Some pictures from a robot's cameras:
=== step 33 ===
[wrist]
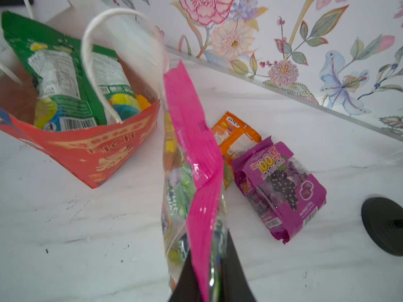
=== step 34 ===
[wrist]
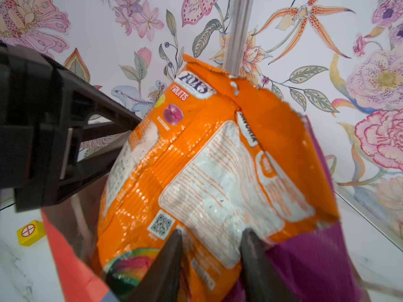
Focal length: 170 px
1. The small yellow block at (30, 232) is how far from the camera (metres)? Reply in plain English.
It's roughly 0.337 m from the lens.
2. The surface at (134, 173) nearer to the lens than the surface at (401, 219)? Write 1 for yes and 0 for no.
1
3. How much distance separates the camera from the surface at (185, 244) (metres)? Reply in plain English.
0.093 m, roughly.
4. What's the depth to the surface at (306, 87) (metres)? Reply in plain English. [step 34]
Close to 0.400 m.
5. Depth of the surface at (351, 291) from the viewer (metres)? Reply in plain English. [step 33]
About 0.326 m from the camera.
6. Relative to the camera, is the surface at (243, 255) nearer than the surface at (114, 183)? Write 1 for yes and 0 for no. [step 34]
1
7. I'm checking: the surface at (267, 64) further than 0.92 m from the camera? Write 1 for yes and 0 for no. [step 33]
0
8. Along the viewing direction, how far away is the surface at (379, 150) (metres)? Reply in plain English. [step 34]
Looks like 0.334 m.
